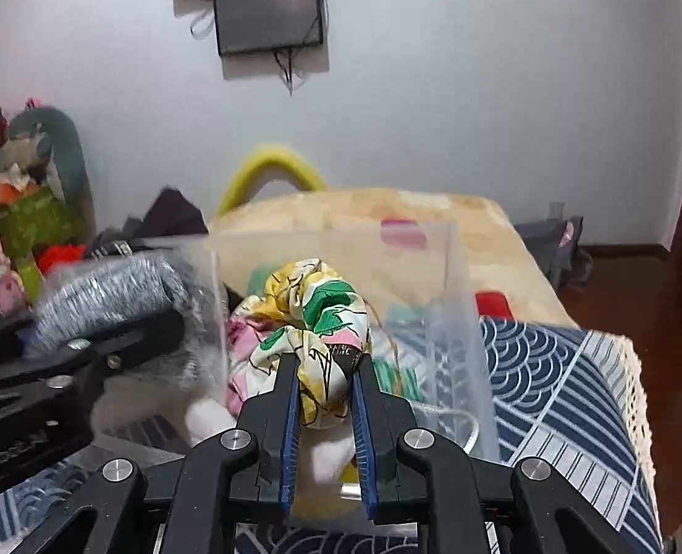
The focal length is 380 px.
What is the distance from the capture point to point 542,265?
1401mm

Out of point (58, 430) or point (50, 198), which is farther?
point (50, 198)

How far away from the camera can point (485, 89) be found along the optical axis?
1.305m

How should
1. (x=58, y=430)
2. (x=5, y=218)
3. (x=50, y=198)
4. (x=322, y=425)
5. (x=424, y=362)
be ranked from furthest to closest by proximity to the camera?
(x=50, y=198)
(x=5, y=218)
(x=424, y=362)
(x=322, y=425)
(x=58, y=430)

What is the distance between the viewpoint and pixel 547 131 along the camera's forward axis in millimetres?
1372

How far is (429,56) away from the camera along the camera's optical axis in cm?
124.8

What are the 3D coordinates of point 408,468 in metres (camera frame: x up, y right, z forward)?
(-0.043, 0.016, 0.077)

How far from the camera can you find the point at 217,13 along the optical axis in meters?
1.101

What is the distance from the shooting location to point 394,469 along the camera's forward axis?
0.076 m

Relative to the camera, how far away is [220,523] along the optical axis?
5.5 cm

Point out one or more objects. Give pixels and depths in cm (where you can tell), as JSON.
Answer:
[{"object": "bin", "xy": [460, 310], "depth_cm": 17.0}, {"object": "floral fabric scrunchie", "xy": [313, 322]}]

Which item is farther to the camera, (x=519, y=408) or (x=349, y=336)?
(x=519, y=408)

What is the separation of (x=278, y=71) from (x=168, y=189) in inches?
29.40

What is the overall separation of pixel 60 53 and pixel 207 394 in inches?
74.55

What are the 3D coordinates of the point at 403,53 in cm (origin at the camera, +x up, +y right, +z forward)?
(83.6, 24.3, 124.8)

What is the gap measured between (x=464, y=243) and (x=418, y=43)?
0.961 m

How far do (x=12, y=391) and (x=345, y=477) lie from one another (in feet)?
0.335

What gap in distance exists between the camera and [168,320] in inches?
5.41
